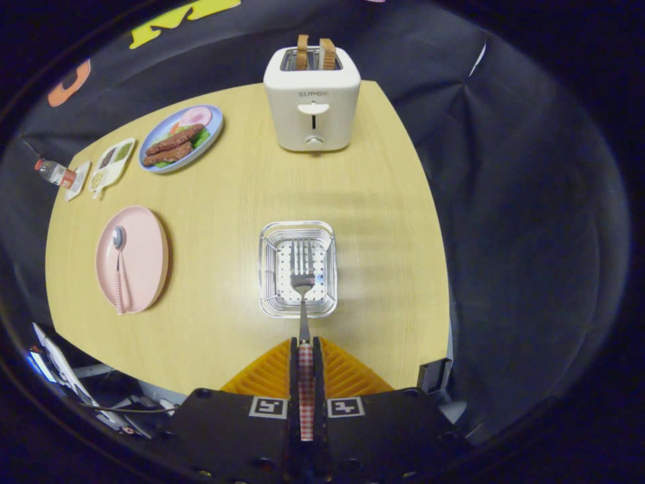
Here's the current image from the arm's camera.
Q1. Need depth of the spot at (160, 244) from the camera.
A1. approximately 291 millimeters

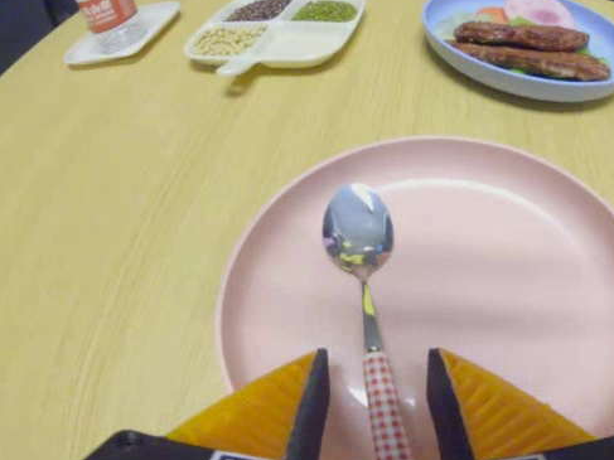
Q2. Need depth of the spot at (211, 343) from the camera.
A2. approximately 192 millimeters

